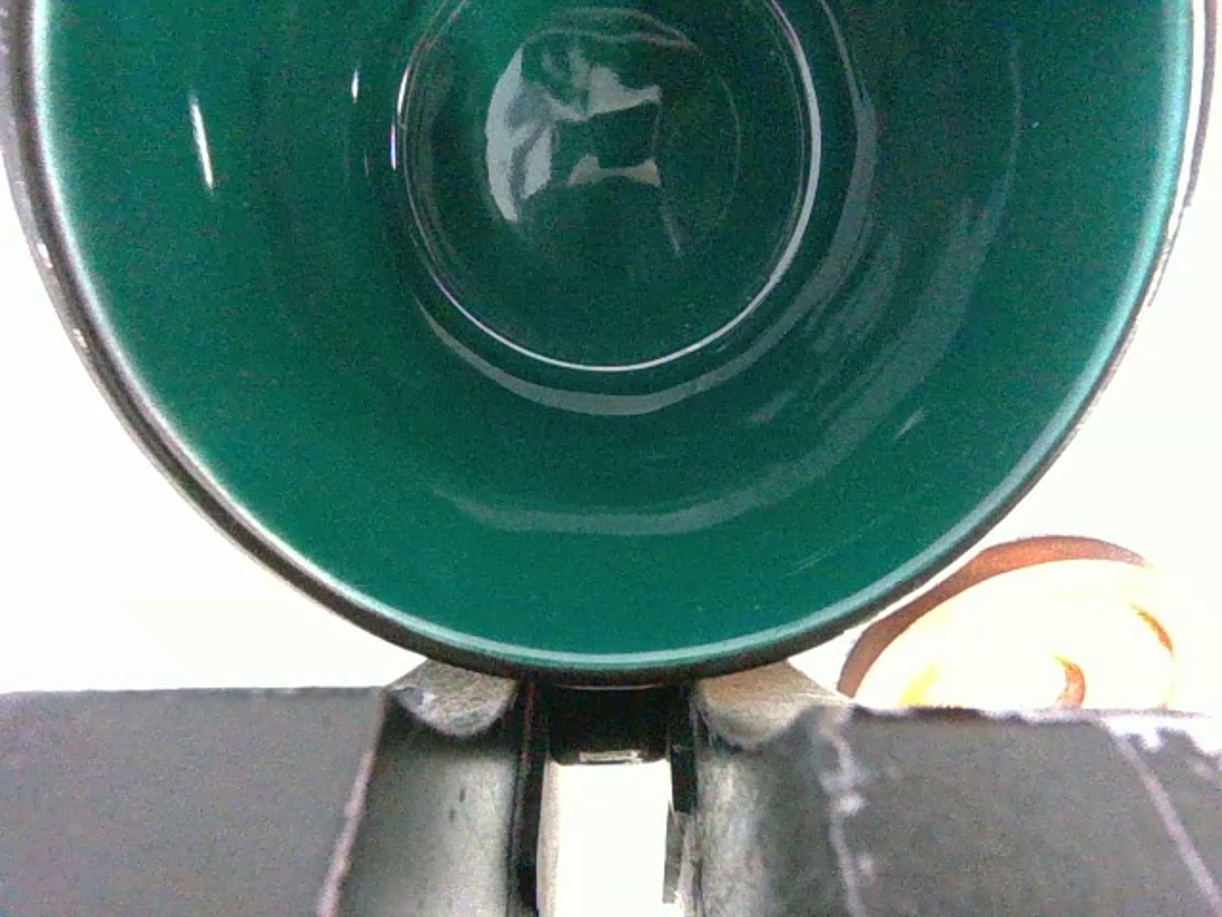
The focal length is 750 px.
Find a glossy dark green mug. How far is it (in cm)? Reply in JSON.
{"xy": [604, 342], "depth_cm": 15.3}
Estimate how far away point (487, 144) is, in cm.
14.7
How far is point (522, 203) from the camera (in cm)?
15.0
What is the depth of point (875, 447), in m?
0.10
